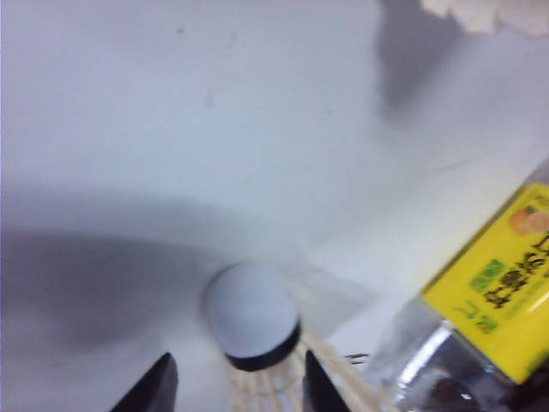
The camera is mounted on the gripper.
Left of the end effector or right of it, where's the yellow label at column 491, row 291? Right
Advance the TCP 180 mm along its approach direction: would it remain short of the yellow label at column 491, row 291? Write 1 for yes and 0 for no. 0
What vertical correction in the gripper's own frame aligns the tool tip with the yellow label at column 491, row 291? Down 54 mm
